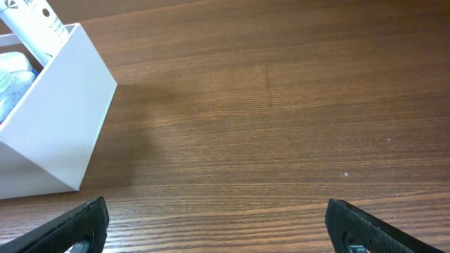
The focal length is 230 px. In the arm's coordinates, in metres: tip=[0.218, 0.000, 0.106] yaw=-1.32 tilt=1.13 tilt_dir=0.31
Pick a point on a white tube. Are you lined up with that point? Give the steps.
White tube: pixel (29, 16)
Going straight down, the gripper lands: below the image
Error right in the image: about -0.201 m
Error up in the image: about 0.198 m
Image right, in the arm's axes = (cos(yaw), sin(yaw)) = (cos(-1.32), sin(-1.32)) = (0.248, -0.969)
Image up, in the arm's axes = (-sin(yaw), cos(yaw)) = (0.969, 0.248)
Move = error right * image right + error up * image up = -0.201 * (0.248, -0.969) + 0.198 * (0.969, 0.248) = (0.142, 0.244) m
Goal = tip + move = (0.218, 0.000) + (0.142, 0.244) = (0.360, 0.244) m
Distance to move = sqrt(0.142^2 + 0.244^2) = 0.282 m
Lined up (within 0.02 m)? 0.282 >= 0.02, so no
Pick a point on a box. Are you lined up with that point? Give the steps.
Box: pixel (50, 126)
Going straight down, the gripper lands: below the image
Error right in the image: about -0.180 m
Error up in the image: about 0.108 m
Image right, in the arm's axes = (cos(yaw), sin(yaw)) = (cos(-1.32), sin(-1.32)) = (0.248, -0.969)
Image up, in the arm's axes = (-sin(yaw), cos(yaw)) = (0.969, 0.248)
Move = error right * image right + error up * image up = -0.180 * (0.248, -0.969) + 0.108 * (0.969, 0.248) = (0.060, 0.201) m
Goal = tip + move = (0.218, 0.000) + (0.060, 0.201) = (0.278, 0.201) m
Distance to move = sqrt(0.060^2 + 0.201^2) = 0.210 m
Lined up (within 0.02 m)? 0.210 >= 0.02, so no
